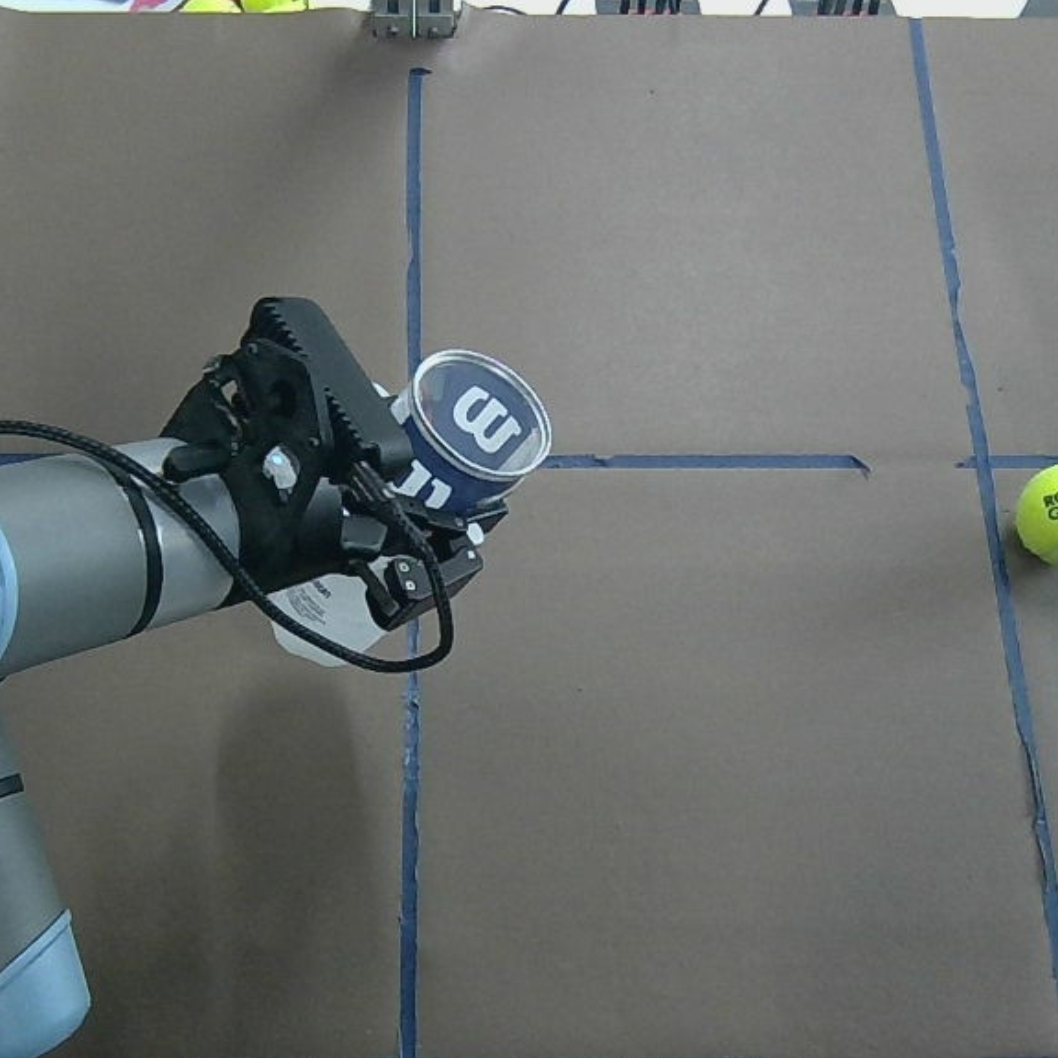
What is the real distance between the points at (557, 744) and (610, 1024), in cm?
17.3
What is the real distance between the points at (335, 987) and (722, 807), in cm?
26.7
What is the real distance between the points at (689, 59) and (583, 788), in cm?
60.4
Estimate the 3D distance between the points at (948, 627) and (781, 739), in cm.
14.2
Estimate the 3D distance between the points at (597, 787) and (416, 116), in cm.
54.3
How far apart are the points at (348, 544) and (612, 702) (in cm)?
31.6
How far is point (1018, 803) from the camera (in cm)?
81.7
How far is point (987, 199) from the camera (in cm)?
97.7
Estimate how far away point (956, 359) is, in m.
0.932
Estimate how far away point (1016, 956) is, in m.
0.785
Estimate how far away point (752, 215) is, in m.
0.972
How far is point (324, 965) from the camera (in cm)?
77.7
